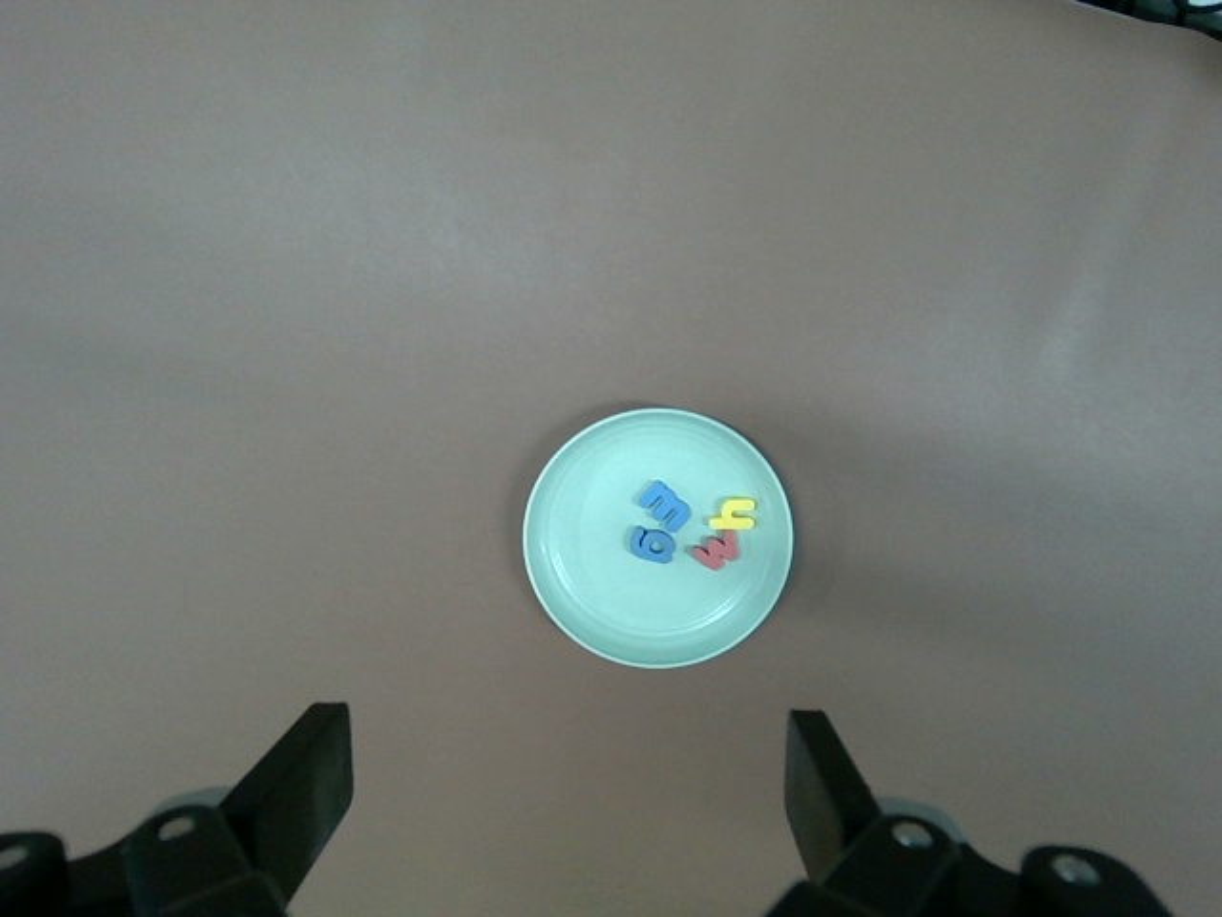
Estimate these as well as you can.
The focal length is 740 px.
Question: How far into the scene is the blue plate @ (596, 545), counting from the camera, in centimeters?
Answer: 57.3 centimeters

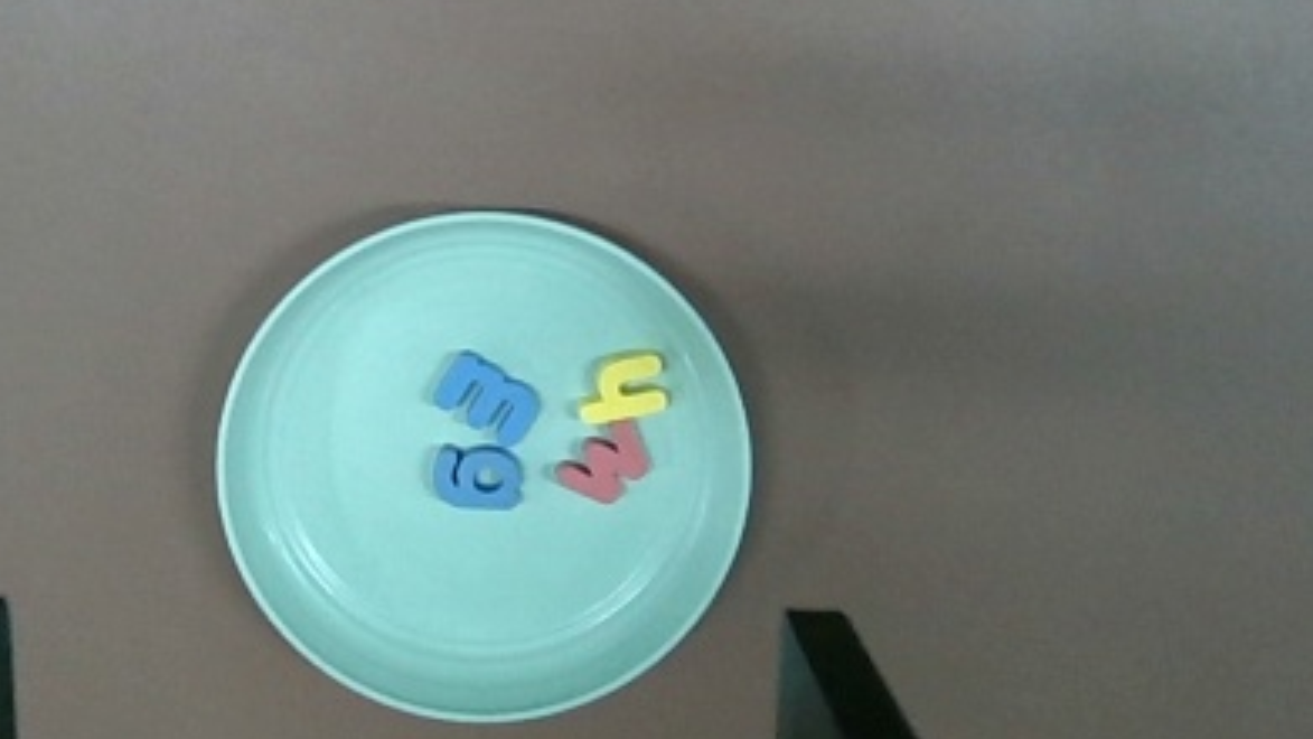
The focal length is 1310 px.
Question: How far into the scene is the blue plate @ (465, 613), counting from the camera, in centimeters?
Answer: 51.7 centimeters

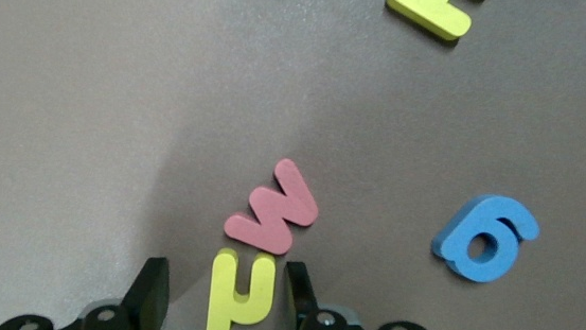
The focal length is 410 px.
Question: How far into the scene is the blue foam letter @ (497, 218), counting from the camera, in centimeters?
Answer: 14.7 centimeters

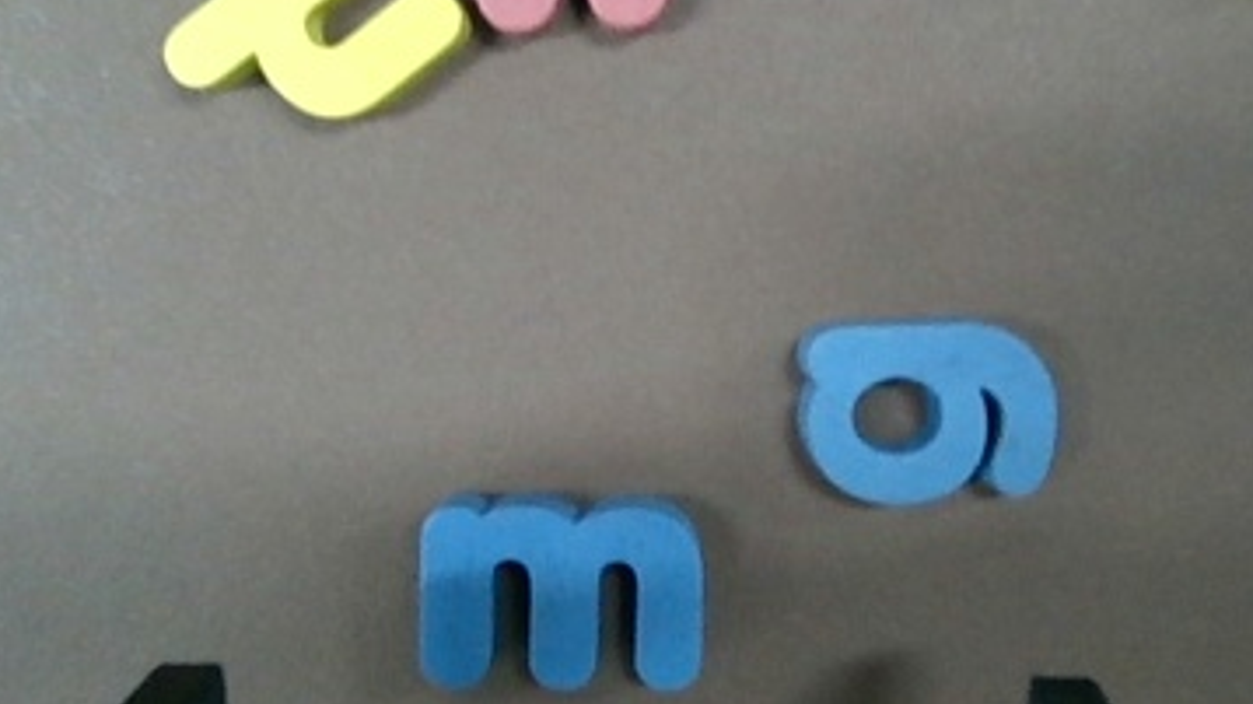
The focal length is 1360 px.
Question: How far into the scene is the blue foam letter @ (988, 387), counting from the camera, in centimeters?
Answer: 17.7 centimeters

